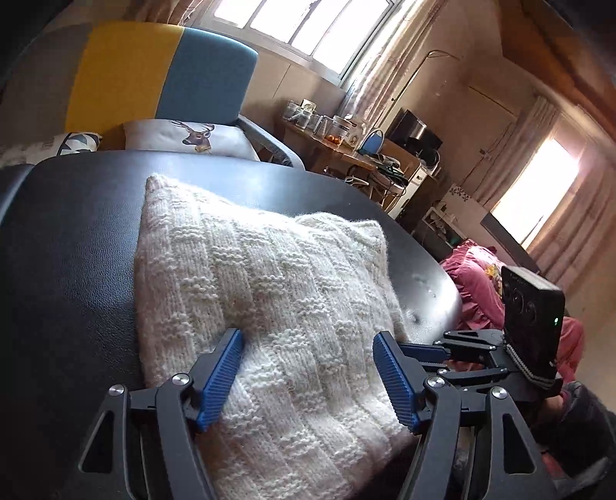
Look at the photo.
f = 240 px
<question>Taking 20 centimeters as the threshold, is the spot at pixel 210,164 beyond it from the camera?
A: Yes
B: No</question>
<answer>A: Yes</answer>
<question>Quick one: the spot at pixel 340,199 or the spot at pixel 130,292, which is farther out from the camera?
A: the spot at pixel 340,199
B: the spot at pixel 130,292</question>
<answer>A: the spot at pixel 340,199</answer>
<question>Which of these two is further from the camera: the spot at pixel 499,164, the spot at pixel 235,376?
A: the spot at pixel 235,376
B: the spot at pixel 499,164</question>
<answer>B: the spot at pixel 499,164</answer>
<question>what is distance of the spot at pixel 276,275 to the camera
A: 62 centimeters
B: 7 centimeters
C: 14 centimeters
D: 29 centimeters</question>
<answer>C: 14 centimeters</answer>
